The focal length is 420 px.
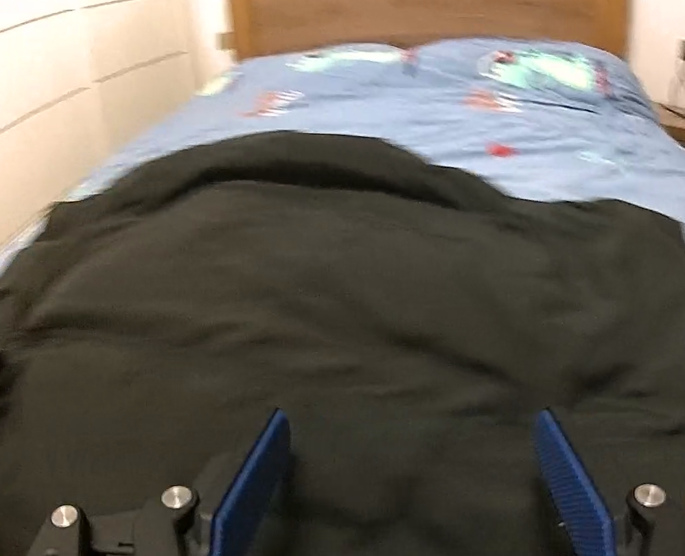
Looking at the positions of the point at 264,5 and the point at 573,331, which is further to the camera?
the point at 264,5

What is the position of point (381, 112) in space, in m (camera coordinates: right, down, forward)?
(0.070, -0.337, 0.810)

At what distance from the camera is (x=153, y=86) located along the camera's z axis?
151.9 centimetres

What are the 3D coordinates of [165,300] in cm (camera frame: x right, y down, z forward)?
(-7.8, 0.9, 17.4)

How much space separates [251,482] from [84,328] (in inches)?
5.69

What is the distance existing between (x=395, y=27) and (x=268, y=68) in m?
0.58

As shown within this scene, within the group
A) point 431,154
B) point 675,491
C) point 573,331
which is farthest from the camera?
point 431,154

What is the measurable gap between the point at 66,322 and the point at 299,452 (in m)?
0.14

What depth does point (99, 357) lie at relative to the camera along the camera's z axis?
165 mm

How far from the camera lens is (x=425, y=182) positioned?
0.771ft

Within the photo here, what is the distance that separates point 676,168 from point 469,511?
2.301 ft

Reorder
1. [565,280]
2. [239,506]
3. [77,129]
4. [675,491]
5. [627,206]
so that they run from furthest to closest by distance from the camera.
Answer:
1. [77,129]
2. [627,206]
3. [565,280]
4. [675,491]
5. [239,506]

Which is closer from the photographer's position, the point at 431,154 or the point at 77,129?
the point at 431,154

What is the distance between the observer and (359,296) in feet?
0.56

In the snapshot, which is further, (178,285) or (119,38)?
(119,38)

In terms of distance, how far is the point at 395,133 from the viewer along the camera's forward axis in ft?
2.24

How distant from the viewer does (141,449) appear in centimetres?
13.3

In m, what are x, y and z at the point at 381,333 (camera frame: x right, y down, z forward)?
(0.015, 0.022, 0.162)

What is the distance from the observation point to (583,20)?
1.13m

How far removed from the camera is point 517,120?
0.72 metres

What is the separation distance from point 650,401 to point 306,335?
0.481 feet

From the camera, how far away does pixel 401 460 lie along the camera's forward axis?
4.75 inches

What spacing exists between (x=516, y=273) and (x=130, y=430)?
0.590 ft
